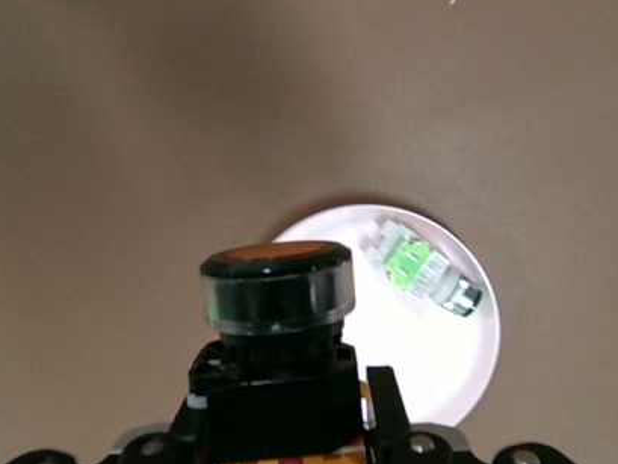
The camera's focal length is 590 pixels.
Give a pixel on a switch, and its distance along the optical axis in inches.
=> x=275, y=330, 5.1 inches
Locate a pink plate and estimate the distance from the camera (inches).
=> x=446, y=354, 17.0 inches
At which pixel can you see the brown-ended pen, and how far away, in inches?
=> The camera can't see the brown-ended pen from here.
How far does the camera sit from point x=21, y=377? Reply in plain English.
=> The photo places point x=21, y=377 at a depth of 18.4 inches.
